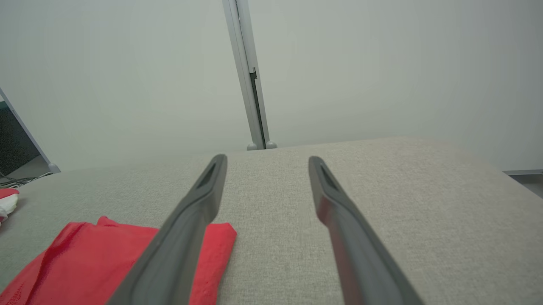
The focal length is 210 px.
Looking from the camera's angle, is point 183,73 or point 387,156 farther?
point 183,73

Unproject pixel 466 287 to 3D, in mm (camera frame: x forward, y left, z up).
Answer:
(168, -172, -121)

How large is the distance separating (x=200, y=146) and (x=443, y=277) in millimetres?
747

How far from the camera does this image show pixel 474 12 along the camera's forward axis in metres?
0.497

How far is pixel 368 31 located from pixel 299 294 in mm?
627

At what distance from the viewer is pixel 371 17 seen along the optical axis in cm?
53.3

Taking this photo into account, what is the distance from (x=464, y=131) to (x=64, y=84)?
138.4 centimetres

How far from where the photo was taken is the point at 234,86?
0.659m

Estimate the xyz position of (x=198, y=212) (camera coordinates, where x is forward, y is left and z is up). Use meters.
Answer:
(0.074, 0.026, -0.023)

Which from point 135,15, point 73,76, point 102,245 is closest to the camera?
point 102,245

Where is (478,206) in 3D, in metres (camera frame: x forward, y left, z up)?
(0.240, -0.254, -0.070)

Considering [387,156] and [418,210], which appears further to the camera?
[387,156]

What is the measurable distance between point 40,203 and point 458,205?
701 mm

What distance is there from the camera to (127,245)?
0.213m

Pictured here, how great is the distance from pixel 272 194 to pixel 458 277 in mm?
217

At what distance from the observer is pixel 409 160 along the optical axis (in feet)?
1.112

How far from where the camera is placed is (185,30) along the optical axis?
0.595 metres

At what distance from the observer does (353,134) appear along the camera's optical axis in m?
0.700

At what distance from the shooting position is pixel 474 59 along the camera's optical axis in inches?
21.53

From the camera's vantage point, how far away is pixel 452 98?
60.5cm

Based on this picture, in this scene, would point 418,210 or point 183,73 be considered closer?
point 418,210

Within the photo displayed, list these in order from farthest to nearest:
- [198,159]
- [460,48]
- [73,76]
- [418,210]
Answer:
[73,76], [460,48], [198,159], [418,210]
